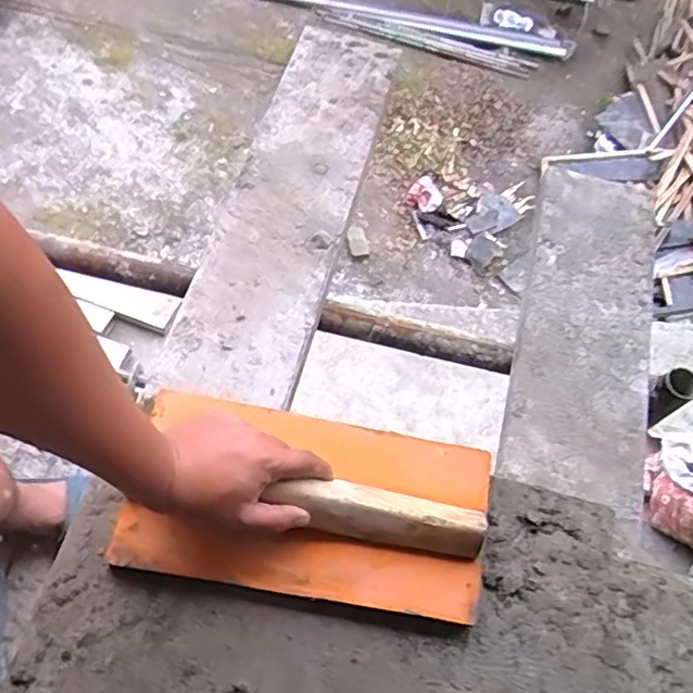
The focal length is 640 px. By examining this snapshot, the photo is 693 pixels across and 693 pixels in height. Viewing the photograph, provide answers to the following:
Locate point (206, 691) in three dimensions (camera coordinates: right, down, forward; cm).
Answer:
(-11.7, 28.9, 53.9)

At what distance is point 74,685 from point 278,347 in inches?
14.38

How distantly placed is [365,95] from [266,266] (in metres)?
0.332

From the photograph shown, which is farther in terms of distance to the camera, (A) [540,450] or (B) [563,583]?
(A) [540,450]

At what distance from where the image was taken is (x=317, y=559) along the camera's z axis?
56.7 centimetres

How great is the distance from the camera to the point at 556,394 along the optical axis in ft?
2.373

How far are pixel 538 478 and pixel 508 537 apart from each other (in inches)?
3.58

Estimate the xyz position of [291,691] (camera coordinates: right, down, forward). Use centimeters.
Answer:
(-4.7, 29.3, 54.6)

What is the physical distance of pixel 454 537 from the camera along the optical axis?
56.4 centimetres

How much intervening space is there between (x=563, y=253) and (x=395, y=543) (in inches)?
17.42

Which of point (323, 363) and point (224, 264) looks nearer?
point (224, 264)

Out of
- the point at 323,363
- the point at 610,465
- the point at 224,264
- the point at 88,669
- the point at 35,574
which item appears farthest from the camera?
the point at 323,363

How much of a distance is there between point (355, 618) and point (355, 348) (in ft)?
6.407

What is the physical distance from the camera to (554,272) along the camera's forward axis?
2.615ft

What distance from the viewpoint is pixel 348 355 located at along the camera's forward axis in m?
2.540

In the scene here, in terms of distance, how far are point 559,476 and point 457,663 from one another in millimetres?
223

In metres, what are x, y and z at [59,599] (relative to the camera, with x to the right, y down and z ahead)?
(-0.251, 0.220, 0.561)

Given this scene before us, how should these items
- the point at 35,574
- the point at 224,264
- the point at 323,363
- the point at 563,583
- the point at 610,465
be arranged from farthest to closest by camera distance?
the point at 323,363 → the point at 35,574 → the point at 224,264 → the point at 610,465 → the point at 563,583

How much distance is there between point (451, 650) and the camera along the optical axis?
1.856 feet

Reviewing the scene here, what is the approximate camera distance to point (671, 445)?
7.985 ft

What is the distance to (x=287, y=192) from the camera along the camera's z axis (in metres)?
0.823

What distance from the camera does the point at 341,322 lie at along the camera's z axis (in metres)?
0.801

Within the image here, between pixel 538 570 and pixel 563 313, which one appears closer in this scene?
pixel 538 570
